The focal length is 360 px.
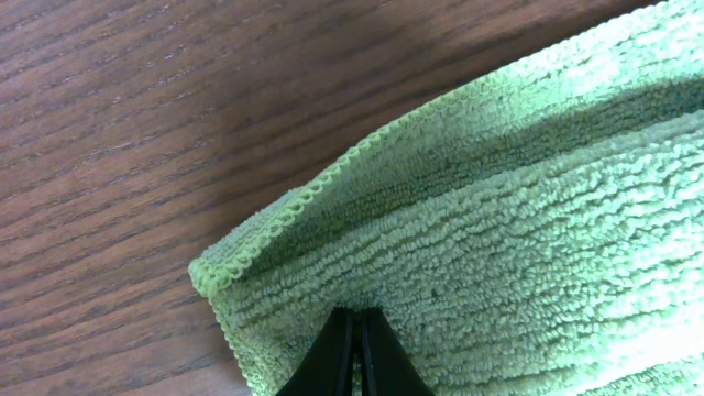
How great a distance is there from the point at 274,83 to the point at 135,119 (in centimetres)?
4.1

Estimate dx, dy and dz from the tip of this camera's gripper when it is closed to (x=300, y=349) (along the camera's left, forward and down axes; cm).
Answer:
(1.3, -0.6, 0.4)

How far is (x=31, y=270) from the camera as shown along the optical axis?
0.104 m

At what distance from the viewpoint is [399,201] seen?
0.089 meters

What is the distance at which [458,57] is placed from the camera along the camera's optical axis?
0.095 meters

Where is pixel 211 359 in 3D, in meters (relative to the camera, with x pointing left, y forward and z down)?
(0.041, 0.103, 0.047)

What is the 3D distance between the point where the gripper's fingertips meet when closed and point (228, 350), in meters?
0.038

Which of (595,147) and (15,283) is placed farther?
(15,283)

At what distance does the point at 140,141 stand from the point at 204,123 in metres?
0.020

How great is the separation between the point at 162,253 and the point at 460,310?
0.272 feet

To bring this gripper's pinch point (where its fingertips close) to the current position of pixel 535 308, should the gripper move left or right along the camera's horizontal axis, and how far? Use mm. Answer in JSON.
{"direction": "right", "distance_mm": 44}

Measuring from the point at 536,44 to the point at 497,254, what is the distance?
2.24 inches

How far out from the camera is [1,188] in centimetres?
10.3

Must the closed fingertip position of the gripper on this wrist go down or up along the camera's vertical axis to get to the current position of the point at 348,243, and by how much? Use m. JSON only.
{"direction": "up", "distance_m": 0.023}

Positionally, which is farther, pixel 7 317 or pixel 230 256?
pixel 7 317

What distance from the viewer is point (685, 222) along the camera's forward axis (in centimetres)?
7.8

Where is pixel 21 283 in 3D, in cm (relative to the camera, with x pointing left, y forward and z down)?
(9.8, 10.4, 2.5)

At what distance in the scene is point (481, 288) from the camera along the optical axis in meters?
0.085

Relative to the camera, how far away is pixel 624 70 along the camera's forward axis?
0.279 feet

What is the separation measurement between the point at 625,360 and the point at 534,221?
38 mm

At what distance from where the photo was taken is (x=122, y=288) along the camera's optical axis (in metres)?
0.103

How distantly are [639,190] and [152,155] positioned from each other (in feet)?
0.404

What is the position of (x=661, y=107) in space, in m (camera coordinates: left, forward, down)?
(-0.074, 0.085, -0.022)

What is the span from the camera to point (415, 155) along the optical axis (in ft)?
0.290
